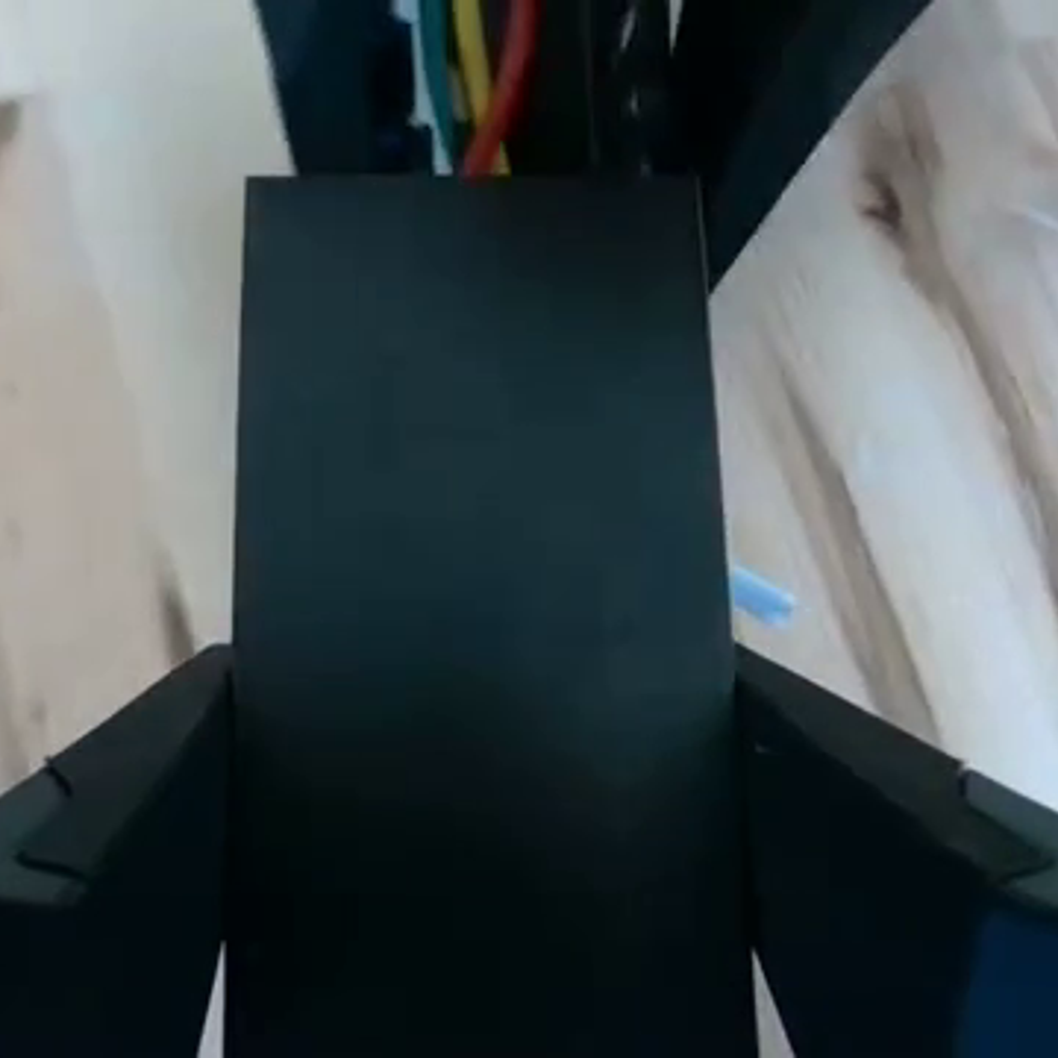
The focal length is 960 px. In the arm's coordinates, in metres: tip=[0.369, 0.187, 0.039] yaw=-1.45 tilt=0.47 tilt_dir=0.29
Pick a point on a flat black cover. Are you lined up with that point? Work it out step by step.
Flat black cover: at (477, 559)
Where the gripper would land: (493, 685)
Offset right in the image ~ -0.002 m
Offset up in the image ~ 0.013 m
Image right, in the arm's axes = (cos(yaw), sin(yaw)) = (cos(-1.45), sin(-1.45)) = (0.121, -0.993)
Image up, in the arm's axes = (-sin(yaw), cos(yaw)) = (0.993, 0.121)
Move = offset right * image right + offset up * image up = -0.002 * (0.121, -0.993) + 0.013 * (0.993, 0.121) = (0.013, 0.004) m
Target = tip + move = (0.369, 0.187) + (0.013, 0.004) = (0.382, 0.191) m
Length of the move = sqrt(0.013**2 + 0.004**2) = 0.014 m
Lined up (within 0.02 m)? 0.014 < 0.02, so yes
